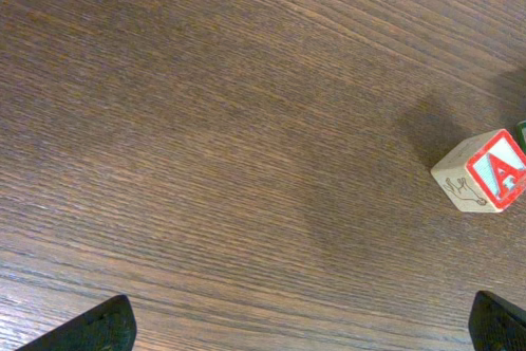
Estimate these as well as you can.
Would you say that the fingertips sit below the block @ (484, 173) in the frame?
Yes.

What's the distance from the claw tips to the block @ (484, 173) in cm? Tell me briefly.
Looks like 11.5 centimeters.

